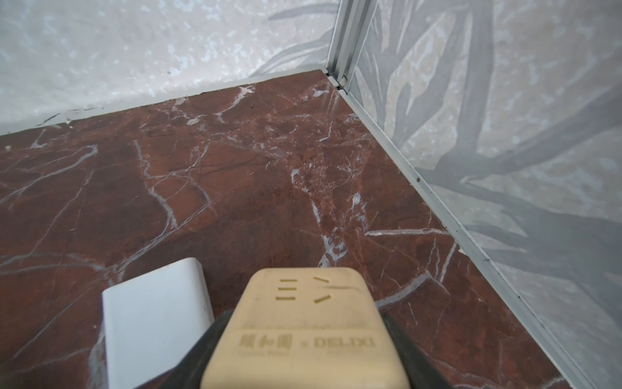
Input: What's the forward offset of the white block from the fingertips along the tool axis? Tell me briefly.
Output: 0.6 inches forward.
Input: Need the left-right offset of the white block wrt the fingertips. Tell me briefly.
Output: 3.3 inches left to line up with the white block.
